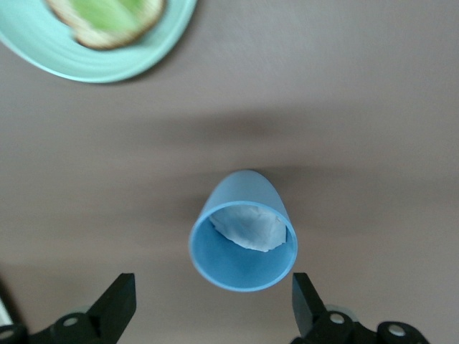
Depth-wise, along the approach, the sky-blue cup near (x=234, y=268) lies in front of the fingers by 7.1 cm.
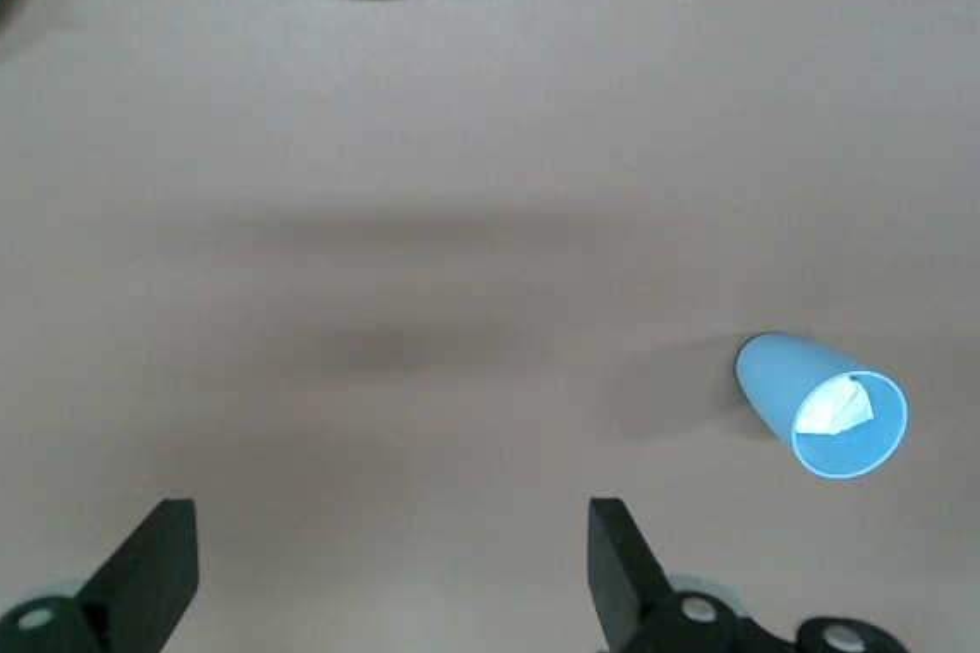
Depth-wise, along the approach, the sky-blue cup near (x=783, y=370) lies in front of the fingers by 30.9 cm.
